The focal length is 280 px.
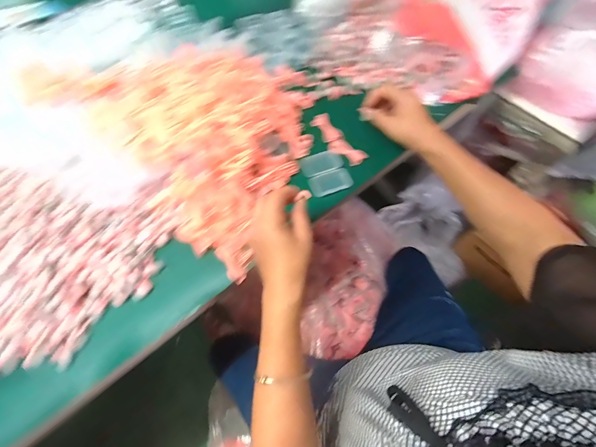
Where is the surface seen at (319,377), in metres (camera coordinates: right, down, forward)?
(0.044, 0.304, 0.544)

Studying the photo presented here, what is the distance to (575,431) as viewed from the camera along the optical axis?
0.589 feet

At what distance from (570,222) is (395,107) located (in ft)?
1.95

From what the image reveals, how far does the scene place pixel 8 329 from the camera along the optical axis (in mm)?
341

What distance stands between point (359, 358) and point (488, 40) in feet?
1.86

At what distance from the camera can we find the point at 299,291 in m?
0.29

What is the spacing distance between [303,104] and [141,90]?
10.53 inches

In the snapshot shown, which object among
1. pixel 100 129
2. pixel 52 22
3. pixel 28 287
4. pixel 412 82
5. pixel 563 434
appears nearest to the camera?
pixel 563 434

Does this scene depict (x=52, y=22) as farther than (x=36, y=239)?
Yes

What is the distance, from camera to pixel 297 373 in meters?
0.28

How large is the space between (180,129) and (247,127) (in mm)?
93

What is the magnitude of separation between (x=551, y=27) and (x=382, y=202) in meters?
0.70

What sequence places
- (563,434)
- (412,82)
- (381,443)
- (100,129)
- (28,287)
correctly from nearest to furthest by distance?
(563,434), (381,443), (28,287), (100,129), (412,82)

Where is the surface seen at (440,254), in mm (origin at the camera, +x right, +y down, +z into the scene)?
(547, 121, 1058)

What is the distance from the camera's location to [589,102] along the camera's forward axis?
0.53m

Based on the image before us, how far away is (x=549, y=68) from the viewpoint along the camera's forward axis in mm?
525

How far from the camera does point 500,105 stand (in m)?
0.62

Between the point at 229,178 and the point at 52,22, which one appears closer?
the point at 229,178

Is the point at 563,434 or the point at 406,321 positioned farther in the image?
the point at 406,321

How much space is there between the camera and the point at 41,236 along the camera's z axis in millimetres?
357

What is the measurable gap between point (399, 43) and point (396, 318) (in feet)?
1.74

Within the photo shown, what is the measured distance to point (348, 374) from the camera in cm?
43.7

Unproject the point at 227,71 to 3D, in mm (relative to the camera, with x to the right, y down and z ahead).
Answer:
(-111, -241, 438)
